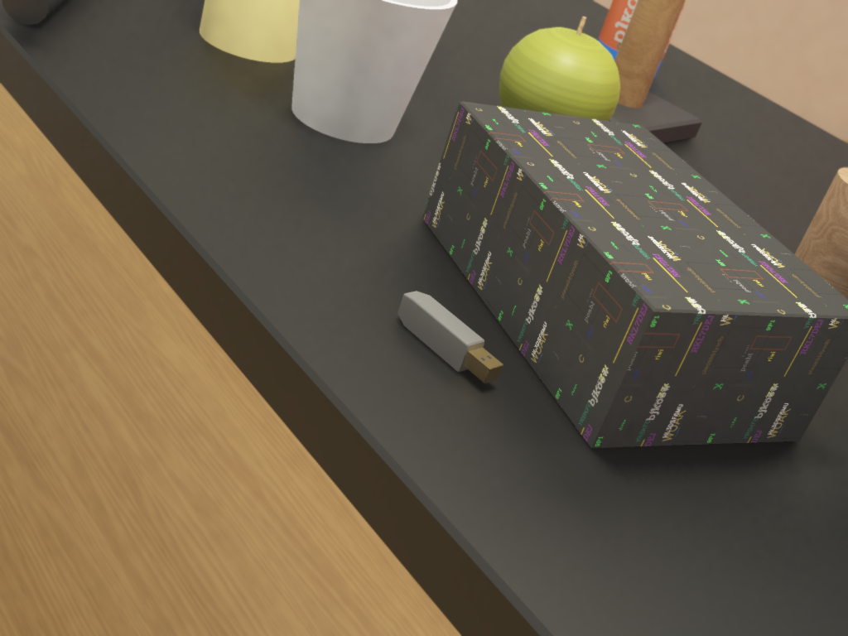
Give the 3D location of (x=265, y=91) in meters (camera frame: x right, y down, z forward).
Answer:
(-0.087, -0.124, 0.603)

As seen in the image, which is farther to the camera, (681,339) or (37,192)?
(37,192)

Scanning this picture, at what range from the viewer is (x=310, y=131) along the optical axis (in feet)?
1.882

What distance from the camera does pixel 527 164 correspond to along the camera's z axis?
1.471 ft

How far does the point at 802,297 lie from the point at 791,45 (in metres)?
3.609

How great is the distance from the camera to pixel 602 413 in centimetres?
39.2

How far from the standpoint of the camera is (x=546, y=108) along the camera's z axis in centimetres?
62.4

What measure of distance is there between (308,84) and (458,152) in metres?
0.116

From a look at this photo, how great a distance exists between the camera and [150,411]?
61.11 inches

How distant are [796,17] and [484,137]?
11.655 ft

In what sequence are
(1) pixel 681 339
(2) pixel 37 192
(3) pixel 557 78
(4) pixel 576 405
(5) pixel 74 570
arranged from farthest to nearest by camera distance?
(2) pixel 37 192, (5) pixel 74 570, (3) pixel 557 78, (4) pixel 576 405, (1) pixel 681 339

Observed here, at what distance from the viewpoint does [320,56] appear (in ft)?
1.817

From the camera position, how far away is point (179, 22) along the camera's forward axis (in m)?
0.657

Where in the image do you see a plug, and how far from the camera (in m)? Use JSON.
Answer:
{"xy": [447, 336], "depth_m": 0.416}

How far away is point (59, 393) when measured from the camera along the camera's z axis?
5.012 feet

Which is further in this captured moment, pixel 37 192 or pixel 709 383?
pixel 37 192

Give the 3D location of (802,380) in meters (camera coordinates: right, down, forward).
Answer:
(0.145, 0.024, 0.421)

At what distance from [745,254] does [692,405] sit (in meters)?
0.069
